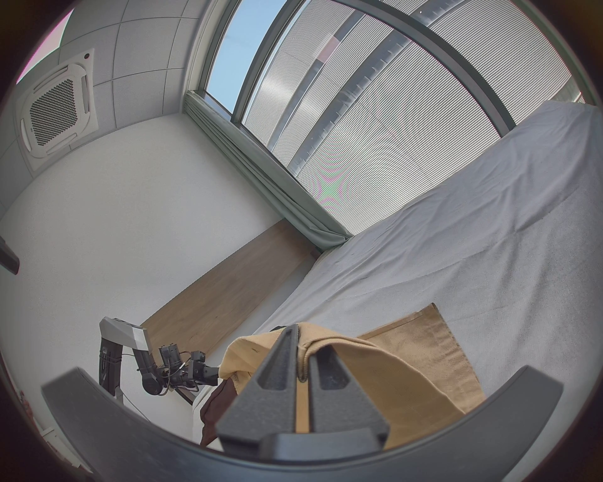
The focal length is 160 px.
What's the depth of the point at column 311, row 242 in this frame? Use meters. 1.368 meters from the camera.
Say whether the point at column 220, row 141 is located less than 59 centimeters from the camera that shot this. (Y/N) N
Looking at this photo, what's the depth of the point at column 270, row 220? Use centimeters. It's roughly 141.8 centimeters from the lens.
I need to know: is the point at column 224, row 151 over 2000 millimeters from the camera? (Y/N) N
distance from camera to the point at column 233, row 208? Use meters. The camera is 1.290 meters from the point at column 233, row 208.
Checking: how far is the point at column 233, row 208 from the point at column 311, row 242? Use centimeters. roughly 71.2 centimeters
